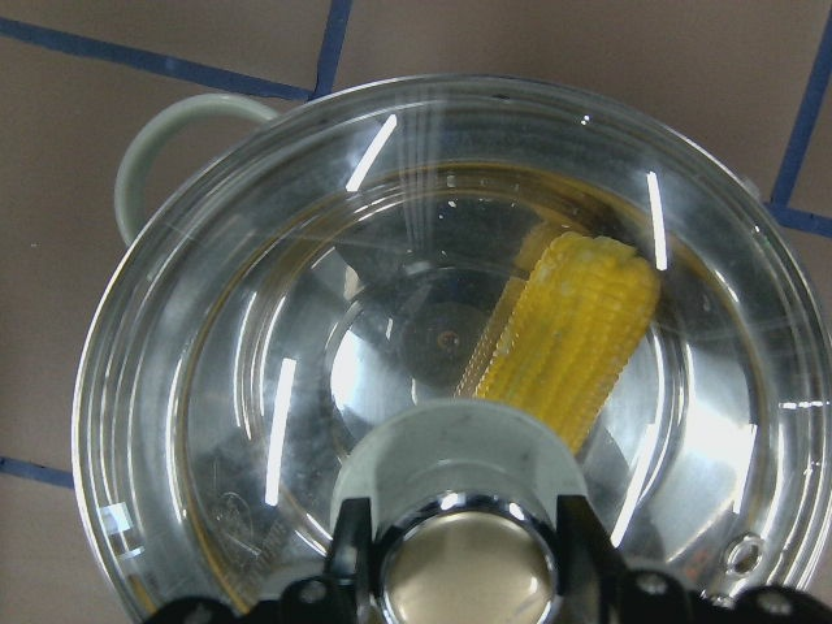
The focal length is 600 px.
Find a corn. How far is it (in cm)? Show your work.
Location: (573, 324)
Edges: (517, 301), (627, 363)
Span in pixels = √((627 − 517)² + (363 − 301)²) = 126 px
Real span ≈ 5.0 cm
Depth = focal length × real span ÷ span in pixels = 600 × 5.0 ÷ 126 = 23.8 cm
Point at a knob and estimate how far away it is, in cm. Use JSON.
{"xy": [460, 579], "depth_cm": 14.3}
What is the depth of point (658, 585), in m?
0.109
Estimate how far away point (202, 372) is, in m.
0.234
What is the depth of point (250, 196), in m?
0.205
